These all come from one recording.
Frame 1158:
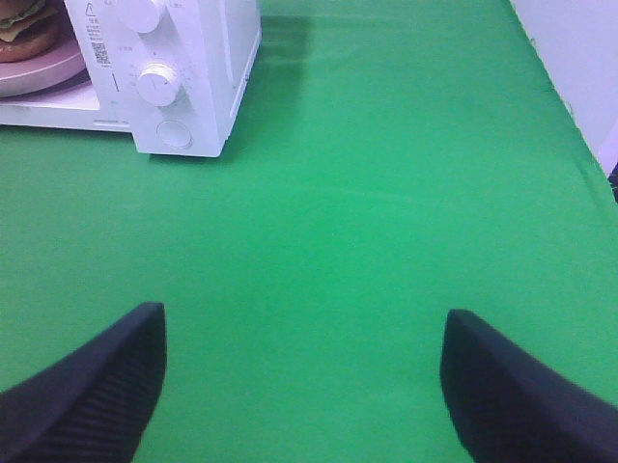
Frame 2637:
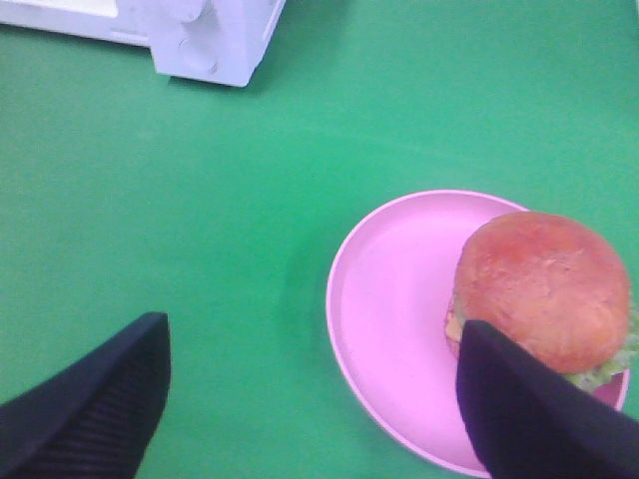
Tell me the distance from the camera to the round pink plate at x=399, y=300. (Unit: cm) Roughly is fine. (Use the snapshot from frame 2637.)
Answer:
37 cm from the camera.
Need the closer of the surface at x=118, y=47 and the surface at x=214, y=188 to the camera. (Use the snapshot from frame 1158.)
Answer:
The closer one is the surface at x=118, y=47.
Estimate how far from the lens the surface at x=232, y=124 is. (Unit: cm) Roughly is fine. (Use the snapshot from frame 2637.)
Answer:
I'd say 48 cm.
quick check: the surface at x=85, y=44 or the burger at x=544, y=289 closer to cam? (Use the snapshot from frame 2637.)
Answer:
The burger at x=544, y=289, by the look of it.
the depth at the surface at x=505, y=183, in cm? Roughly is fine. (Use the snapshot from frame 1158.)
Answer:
I'd say 52 cm.
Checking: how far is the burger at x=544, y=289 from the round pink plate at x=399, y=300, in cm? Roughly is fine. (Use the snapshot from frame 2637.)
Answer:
Straight line: 11 cm.
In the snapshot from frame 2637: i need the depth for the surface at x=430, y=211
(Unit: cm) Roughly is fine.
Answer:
Somewhere near 41 cm.
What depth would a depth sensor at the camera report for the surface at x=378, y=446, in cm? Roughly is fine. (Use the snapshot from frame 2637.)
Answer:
Somewhere near 32 cm.
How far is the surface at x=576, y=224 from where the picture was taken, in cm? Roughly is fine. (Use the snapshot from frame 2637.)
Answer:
Its depth is about 31 cm.
